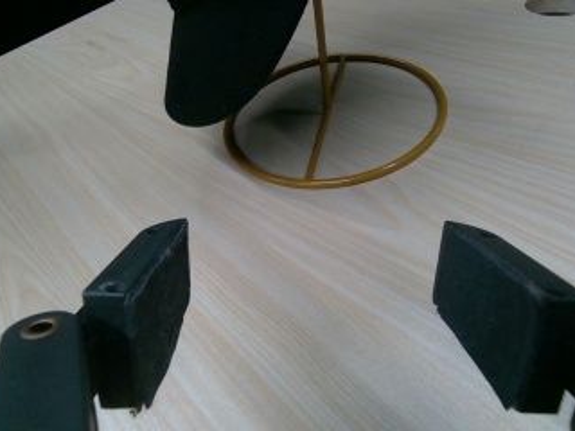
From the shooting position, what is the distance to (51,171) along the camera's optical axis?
309 mm

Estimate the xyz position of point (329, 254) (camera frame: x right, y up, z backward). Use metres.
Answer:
(0.022, -0.020, -0.208)

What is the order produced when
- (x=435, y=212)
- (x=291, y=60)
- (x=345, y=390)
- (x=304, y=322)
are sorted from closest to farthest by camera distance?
(x=345, y=390), (x=304, y=322), (x=435, y=212), (x=291, y=60)

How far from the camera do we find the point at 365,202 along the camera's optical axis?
227 millimetres

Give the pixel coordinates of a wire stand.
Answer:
[326,182]

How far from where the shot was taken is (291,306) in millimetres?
192

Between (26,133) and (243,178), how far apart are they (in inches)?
9.68

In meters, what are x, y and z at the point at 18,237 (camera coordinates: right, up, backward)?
(-0.185, -0.016, -0.262)

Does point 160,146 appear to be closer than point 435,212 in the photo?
No

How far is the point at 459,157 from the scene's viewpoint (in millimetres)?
237

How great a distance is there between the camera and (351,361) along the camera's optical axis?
169 millimetres

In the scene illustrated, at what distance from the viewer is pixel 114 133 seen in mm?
328

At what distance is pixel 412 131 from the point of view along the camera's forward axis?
0.26 metres

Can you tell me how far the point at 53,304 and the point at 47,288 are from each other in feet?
0.05

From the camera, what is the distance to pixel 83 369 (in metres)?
0.05

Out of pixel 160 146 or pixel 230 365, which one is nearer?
pixel 230 365

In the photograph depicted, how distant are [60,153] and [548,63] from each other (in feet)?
1.26

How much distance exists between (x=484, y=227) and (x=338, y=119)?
0.418ft
